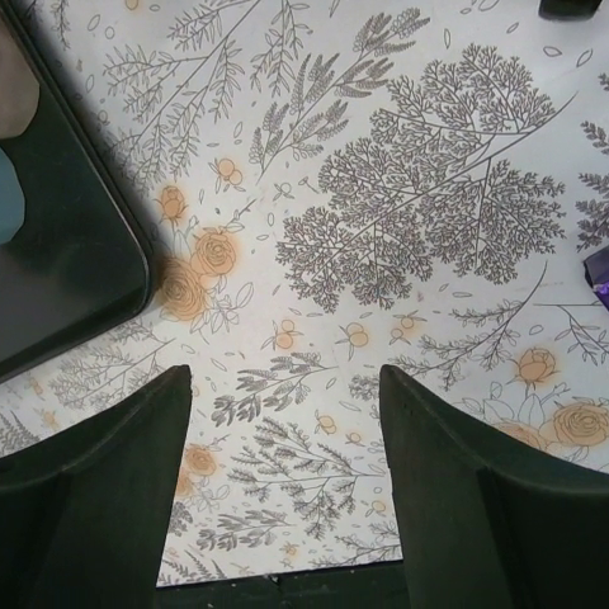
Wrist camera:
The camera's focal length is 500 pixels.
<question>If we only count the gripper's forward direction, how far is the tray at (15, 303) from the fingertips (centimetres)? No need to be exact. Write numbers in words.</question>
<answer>seventeen centimetres</answer>
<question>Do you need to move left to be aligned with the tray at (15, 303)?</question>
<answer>yes</answer>
